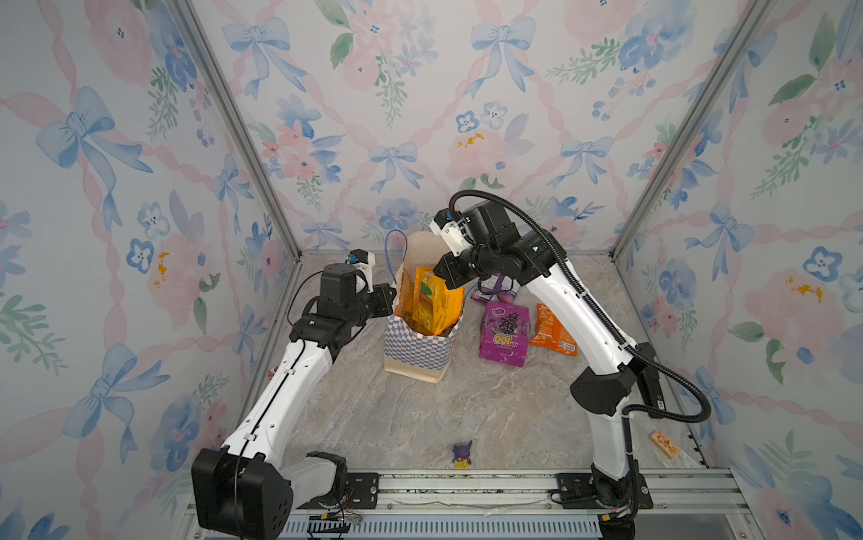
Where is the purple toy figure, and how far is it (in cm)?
(461, 453), 75.8 cm
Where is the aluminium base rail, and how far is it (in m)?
(413, 504), 0.741 m
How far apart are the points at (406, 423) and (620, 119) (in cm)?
98.3
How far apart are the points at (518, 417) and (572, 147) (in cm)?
76.6
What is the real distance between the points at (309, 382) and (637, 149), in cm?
105.0
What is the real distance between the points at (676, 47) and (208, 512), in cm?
123.0
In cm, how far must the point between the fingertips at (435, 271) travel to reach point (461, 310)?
10.4
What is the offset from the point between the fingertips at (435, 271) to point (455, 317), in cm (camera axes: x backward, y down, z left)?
-0.1, 10.1, -4.5
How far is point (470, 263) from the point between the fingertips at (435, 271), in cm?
13.9
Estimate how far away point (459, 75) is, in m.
0.831
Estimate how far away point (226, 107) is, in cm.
83.9
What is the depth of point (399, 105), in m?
0.881
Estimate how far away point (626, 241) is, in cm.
119.3
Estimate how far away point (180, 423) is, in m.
0.707
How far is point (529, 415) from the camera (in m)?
0.867
